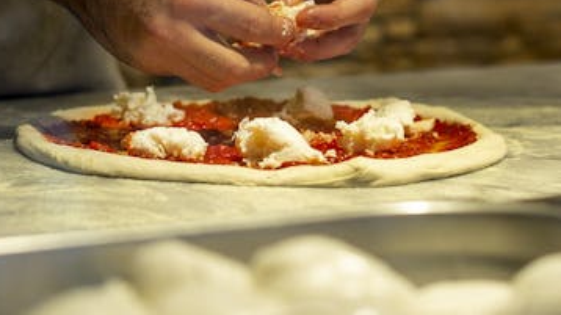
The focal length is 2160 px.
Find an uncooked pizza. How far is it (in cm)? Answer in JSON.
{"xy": [260, 140], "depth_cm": 135.7}
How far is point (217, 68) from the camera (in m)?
1.435
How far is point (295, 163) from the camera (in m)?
1.353
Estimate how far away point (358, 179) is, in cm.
132.4
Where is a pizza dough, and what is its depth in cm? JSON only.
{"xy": [284, 174], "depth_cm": 131.6}
